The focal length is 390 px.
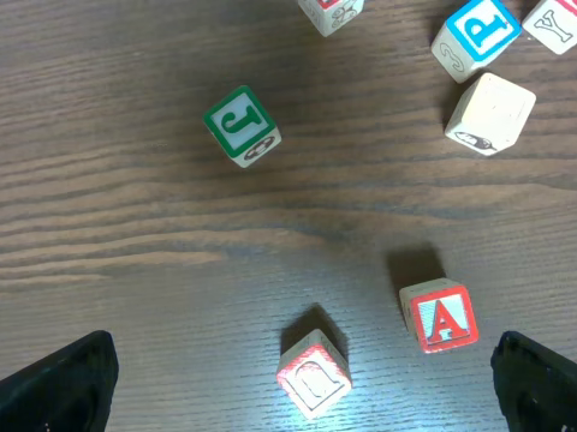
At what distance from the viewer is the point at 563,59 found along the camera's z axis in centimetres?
22.4

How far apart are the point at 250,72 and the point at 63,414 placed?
0.672 ft

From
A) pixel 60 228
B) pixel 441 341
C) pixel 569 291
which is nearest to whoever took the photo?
pixel 441 341

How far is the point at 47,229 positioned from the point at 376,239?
0.20 meters

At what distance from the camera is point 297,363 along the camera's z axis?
0.20 meters

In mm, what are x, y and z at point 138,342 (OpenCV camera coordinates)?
(-91, 77, 239)

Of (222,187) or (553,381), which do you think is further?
(222,187)

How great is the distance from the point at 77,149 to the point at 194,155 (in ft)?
0.24

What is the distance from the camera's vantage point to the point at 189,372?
0.772 ft

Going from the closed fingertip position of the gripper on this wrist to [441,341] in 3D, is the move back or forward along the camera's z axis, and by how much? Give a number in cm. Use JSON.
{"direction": "forward", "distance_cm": 10.0}

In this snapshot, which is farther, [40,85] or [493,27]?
[40,85]

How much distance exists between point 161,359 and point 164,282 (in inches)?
1.82

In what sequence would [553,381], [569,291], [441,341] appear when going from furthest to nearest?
[569,291]
[441,341]
[553,381]

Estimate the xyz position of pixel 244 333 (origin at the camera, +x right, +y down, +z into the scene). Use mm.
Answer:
(-26, 70, 234)

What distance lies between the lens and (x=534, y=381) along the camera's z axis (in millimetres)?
74

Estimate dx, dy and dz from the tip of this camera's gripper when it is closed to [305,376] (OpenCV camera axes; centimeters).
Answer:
(0.7, 4.9, 10.5)

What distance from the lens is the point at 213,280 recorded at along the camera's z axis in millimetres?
236

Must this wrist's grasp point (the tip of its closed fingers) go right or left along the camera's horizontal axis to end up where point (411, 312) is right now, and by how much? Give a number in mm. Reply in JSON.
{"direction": "right", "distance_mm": 62}

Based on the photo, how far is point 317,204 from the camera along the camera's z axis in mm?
233

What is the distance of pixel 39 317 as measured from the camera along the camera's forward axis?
0.801 ft

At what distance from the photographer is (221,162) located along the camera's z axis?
238 mm

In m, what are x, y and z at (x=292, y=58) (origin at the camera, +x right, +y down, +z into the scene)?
(0.003, -0.096, 0.237)

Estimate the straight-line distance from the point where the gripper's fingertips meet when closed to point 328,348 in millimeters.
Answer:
124

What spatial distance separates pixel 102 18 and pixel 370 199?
0.20 meters

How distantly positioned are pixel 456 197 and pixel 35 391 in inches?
8.52

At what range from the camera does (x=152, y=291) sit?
0.24 metres
